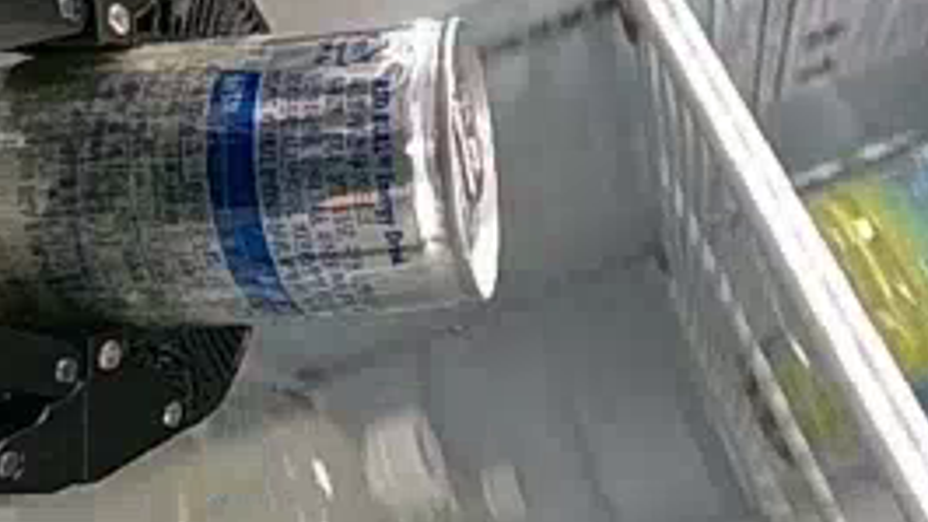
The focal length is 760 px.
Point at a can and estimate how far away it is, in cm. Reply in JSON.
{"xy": [218, 180], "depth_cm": 12.2}
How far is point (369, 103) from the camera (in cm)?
12.2
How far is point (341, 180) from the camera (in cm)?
12.1
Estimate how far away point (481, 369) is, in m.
0.563
